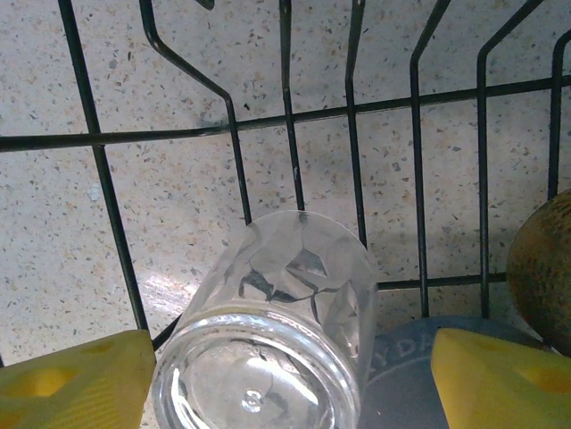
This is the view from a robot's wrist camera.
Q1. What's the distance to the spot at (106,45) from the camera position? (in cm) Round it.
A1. around 18 centimeters

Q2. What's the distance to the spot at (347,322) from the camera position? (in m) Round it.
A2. around 0.10 meters

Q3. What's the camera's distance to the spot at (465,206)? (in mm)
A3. around 168 millimeters

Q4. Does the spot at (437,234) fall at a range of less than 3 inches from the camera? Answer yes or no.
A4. no

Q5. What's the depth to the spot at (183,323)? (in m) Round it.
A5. around 0.09 meters

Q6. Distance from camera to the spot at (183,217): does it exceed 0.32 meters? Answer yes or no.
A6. no

